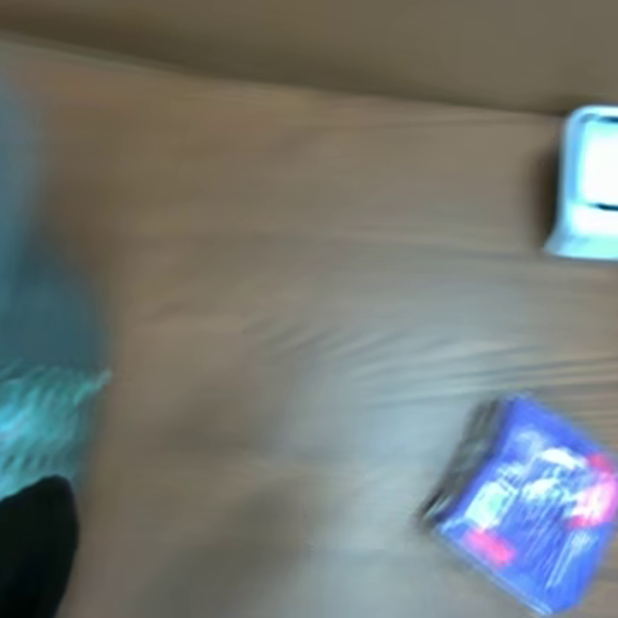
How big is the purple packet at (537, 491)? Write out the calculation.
True size ≈ 13.2 cm
Opposite edges: (485, 571), (578, 431)
Size in pixels = √((578 - 485)² + (571 - 431)²) = 168 px
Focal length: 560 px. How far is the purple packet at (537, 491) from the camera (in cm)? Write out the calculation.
Distance = focal length · true size / size in pixels = 560 · 13.2 / 168 = 44.0 cm
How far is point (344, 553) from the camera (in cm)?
46.6
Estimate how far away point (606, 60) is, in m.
0.528
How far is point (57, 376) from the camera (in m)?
0.454
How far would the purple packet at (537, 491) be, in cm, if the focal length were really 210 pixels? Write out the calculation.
Distance = focal length · true size / size in pixels = 210 · 13.2 / 168 = 16.5 cm
